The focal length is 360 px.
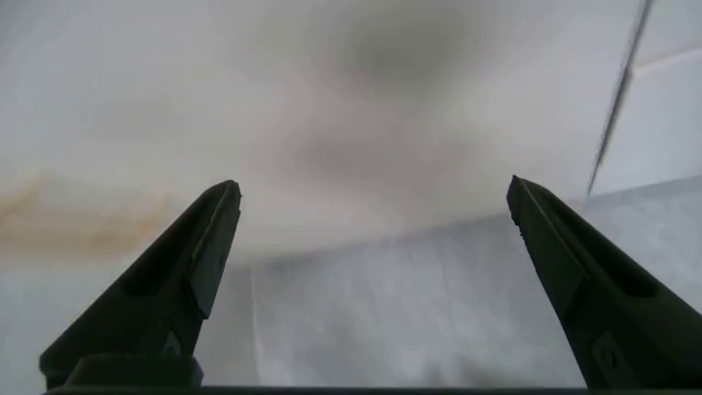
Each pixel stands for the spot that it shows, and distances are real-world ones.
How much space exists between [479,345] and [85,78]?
771 millimetres

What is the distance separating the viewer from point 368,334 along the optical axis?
860 mm

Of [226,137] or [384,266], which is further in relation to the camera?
[384,266]

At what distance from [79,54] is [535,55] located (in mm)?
212

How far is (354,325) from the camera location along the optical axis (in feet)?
2.892

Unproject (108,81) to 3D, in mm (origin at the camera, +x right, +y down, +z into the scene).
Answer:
(-107, -51, 157)

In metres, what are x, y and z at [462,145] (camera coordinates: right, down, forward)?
(0.093, -0.042, 0.296)

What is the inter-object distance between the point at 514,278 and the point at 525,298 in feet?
0.140

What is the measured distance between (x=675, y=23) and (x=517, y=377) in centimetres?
68.0

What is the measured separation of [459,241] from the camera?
77.5 centimetres

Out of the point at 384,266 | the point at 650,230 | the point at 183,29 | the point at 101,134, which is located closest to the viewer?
the point at 183,29

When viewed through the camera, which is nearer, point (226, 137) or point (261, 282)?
point (226, 137)

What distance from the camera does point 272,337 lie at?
1.001 meters

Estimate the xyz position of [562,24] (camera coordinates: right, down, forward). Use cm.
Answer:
(10.1, -8.2, 17.0)

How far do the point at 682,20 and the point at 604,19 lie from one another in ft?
0.158

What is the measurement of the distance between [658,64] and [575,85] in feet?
0.154

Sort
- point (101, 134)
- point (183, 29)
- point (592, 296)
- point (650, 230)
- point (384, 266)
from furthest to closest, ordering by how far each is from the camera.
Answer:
point (384, 266) → point (650, 230) → point (101, 134) → point (183, 29) → point (592, 296)

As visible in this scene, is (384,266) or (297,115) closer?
(297,115)

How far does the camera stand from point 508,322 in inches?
27.71

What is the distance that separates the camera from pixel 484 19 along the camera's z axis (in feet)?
0.520

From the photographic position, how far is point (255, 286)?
40.12 inches

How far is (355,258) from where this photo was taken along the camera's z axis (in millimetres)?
905

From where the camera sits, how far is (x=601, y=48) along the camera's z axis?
0.636 feet
